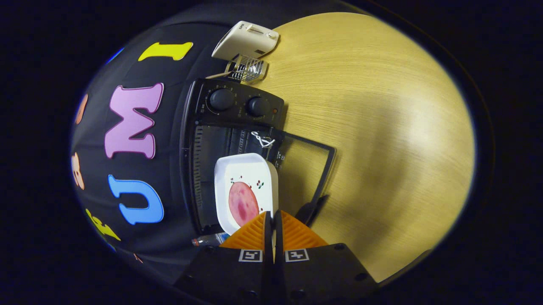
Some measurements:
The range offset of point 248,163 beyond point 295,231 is 0.096 meters.
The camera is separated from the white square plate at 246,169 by 0.191 meters.
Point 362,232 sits 0.139 meters from the camera.
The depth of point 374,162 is 0.144 meters.
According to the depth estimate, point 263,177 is 0.166 meters from the camera.
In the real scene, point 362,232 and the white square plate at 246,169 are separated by 0.212 meters, point to point.
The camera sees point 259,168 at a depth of 0.172 meters.
